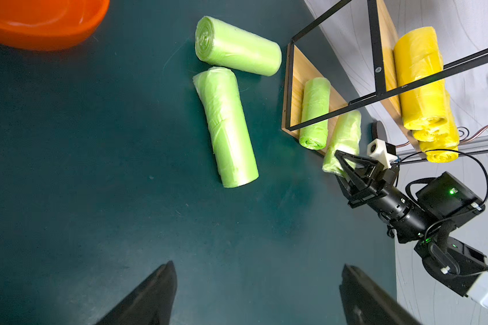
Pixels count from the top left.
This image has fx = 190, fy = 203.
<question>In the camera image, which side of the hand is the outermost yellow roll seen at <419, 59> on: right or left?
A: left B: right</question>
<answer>B</answer>
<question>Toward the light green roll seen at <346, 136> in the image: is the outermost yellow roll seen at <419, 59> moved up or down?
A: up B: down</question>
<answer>B</answer>
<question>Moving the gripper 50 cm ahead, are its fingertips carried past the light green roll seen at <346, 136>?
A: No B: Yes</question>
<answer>B</answer>
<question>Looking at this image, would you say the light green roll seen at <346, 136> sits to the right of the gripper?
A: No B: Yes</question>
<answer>B</answer>
